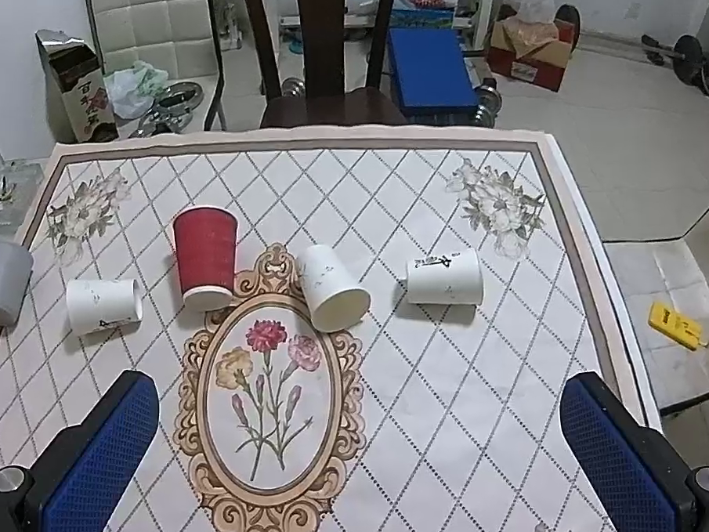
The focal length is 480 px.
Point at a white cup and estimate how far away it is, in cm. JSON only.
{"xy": [101, 304], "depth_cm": 53.6}
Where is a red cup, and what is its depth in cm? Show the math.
Pixel: (204, 256)
Edge pixels: (205, 206), (205, 312)
Span in the image = 312 − 206 = 106 px
True span ≈ 13.4 cm
Distance = focal length × true span / span in the image = 480 × 13.4 / 106 = 60.7 cm
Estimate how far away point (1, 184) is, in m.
0.722
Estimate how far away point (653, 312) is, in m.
0.941
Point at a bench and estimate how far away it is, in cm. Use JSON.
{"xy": [432, 74], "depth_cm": 181.6}
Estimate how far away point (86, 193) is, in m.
0.726
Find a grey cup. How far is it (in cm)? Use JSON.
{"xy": [0, 280], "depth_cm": 53.8}
